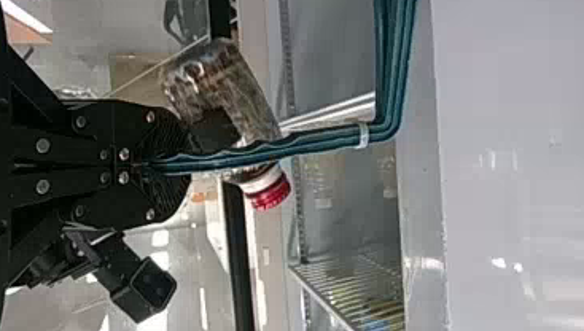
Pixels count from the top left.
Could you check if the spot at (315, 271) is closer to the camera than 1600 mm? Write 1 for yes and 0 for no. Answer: 1
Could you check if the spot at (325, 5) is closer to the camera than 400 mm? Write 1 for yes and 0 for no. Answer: 0
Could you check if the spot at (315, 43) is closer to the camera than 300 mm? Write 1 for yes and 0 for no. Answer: 0
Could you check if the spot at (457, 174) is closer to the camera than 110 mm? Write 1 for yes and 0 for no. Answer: 0
